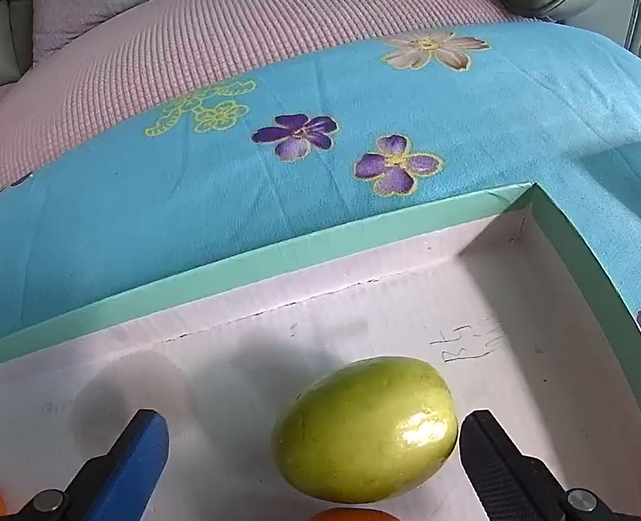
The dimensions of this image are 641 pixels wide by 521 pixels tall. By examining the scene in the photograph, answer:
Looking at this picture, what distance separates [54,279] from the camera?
19.9 centimetres

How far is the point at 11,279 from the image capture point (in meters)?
0.21

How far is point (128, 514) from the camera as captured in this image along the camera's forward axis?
72 mm

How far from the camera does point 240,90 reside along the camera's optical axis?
275 mm

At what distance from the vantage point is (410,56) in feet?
0.88

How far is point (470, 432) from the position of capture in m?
0.10

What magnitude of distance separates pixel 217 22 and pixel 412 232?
35.2cm

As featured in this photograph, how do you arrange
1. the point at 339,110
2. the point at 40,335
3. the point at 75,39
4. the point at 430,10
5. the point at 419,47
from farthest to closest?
the point at 75,39 → the point at 430,10 → the point at 419,47 → the point at 339,110 → the point at 40,335

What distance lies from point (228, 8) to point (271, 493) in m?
0.45

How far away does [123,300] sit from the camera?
0.14 metres

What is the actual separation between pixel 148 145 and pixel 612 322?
0.27m

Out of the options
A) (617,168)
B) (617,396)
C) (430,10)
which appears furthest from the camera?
(430,10)

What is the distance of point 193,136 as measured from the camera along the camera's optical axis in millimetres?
249

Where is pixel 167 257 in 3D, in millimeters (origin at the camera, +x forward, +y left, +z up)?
(190, 73, 2)

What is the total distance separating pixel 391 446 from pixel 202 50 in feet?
1.23

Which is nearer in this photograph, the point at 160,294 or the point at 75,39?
the point at 160,294

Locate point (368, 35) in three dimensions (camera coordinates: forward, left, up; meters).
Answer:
(0.336, -0.044, 0.203)

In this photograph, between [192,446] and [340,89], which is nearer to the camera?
[192,446]

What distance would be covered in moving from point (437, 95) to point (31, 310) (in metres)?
0.27

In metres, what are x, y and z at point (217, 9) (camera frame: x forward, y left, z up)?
(0.395, 0.111, 0.283)

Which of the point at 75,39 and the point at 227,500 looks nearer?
the point at 227,500

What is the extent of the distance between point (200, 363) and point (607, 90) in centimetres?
30.0

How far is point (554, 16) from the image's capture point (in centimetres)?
33.4
